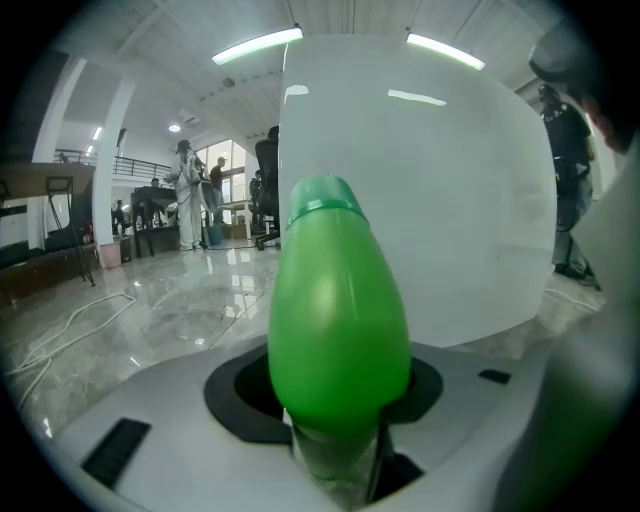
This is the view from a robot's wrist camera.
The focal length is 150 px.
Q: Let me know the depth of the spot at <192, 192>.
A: 1552 mm
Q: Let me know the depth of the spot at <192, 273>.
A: 710 mm
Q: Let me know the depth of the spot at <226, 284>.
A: 568 mm
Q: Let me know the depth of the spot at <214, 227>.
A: 2149 mm
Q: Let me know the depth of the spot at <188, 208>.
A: 1577 mm
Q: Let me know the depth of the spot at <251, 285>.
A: 556 mm
